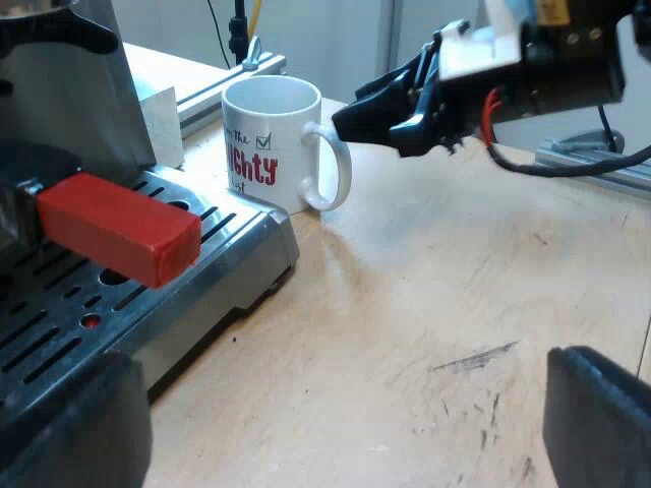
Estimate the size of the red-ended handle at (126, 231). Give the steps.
True span ~ 4.9 cm
Edges: (38, 195), (194, 260)
Span in pixels = sqrt((194 - 38)**2 + (260 - 195)**2) = 169 px
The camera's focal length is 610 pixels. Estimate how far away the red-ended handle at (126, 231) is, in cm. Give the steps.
Distance from the camera = focal length * true span / span in pixels = 610 * 4.9 / 169 = 17.7 cm
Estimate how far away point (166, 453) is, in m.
0.34
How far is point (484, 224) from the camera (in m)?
0.53
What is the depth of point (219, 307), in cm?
38.5
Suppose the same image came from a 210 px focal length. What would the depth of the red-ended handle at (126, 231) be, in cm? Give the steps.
Distance from the camera = focal length * true span / span in pixels = 210 * 4.9 / 169 = 6.1 cm
